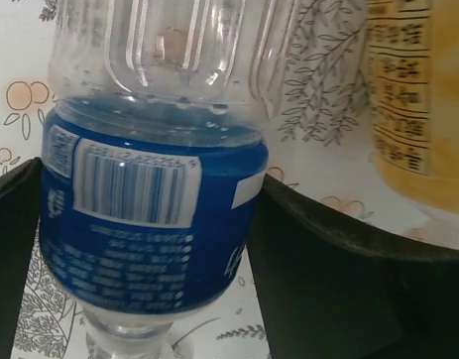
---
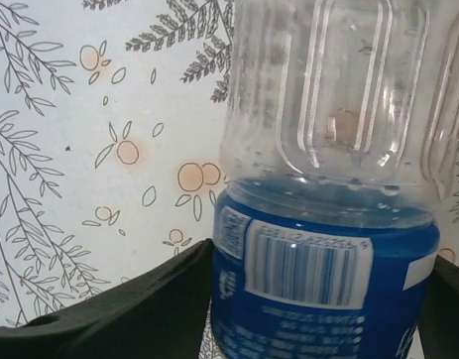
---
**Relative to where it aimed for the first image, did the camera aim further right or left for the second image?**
left

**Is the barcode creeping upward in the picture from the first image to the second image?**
no

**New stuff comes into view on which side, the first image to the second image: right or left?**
left

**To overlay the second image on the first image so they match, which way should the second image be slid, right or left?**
left

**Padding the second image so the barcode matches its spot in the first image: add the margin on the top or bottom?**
bottom

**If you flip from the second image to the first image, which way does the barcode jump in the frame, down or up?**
up

